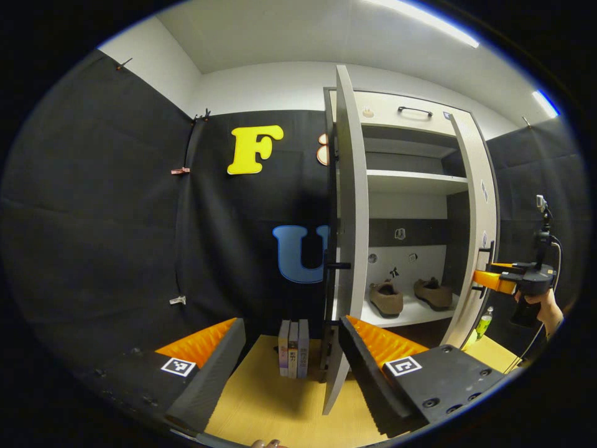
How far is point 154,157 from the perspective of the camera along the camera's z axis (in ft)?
2.14

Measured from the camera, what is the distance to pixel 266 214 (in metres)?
0.95

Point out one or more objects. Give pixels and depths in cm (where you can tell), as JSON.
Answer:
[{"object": "wood-look floor", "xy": [273, 404]}, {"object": "lone shoe cabinet", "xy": [410, 205], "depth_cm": 70.6}]

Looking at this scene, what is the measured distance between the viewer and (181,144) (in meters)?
0.83

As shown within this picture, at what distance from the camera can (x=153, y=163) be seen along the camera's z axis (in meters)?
0.65

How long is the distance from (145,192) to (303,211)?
72.8cm

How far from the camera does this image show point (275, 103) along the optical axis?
3.365ft

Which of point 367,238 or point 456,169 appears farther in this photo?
point 456,169

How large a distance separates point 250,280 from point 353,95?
93.6 centimetres

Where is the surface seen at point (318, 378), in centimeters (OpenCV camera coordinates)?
(8.3, 66.6, 54.0)

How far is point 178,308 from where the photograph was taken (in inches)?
30.30

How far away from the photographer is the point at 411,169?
27.58 inches

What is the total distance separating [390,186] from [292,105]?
0.89 m

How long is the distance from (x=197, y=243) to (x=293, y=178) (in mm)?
605

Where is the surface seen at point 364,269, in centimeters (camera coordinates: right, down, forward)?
(7.6, 5.9, 21.3)

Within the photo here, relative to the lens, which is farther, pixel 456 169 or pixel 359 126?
pixel 456 169

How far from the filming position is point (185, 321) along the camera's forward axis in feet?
2.60

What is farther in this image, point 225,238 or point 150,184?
point 225,238
